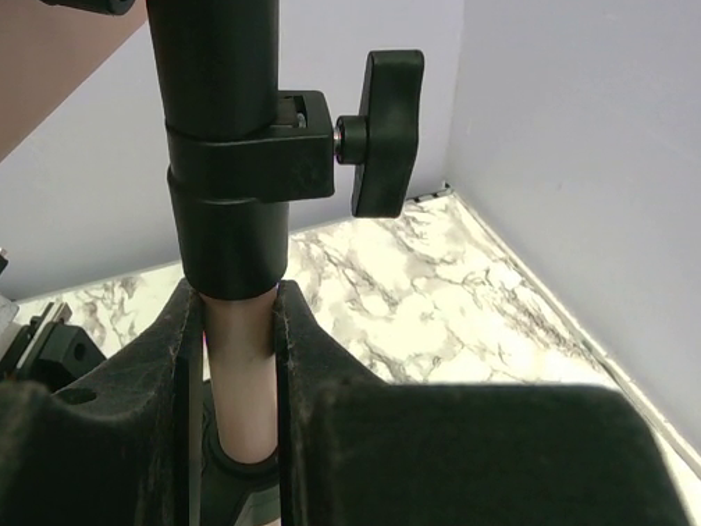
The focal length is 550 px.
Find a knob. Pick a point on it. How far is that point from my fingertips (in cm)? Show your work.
Where the fingertips would meet: at (249, 291), depth: about 14.9 cm
Knob: at (376, 139), depth: about 10.9 cm
Forward = object depth - fingertip depth = 10.9 - 14.9 = -4.0 cm
Right of the fingertips: about 2.7 cm
Down from the fingertips: about -3.5 cm
Straight-line distance = sqrt(forward^2 + right^2 + down^2) = sqrt((-4.0)^2 + 2.7^2 + (-3.5)^2) = 6.0 cm
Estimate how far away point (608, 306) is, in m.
0.57
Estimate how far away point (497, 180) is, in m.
0.71
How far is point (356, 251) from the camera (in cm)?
72.7
